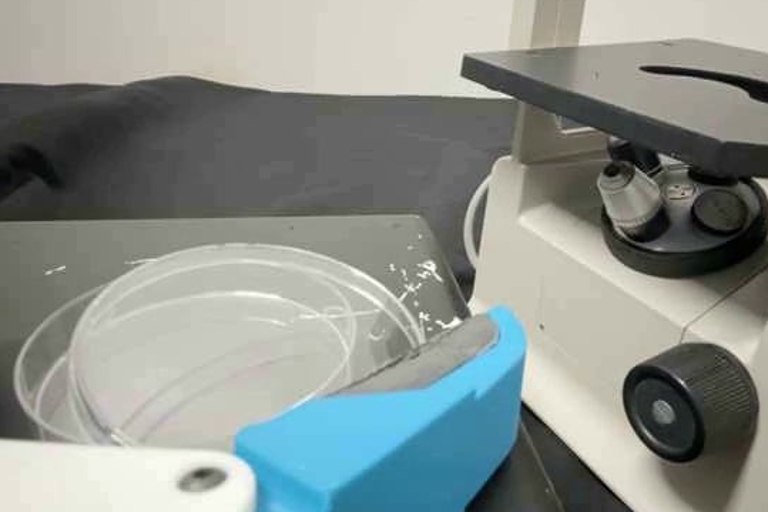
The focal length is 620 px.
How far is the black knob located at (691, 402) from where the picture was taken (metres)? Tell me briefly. The distance between the lens and the black knob located at (691, 402) is 0.236 m.
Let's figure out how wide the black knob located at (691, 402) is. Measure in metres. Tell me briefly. The estimated width of the black knob located at (691, 402) is 0.050 m.
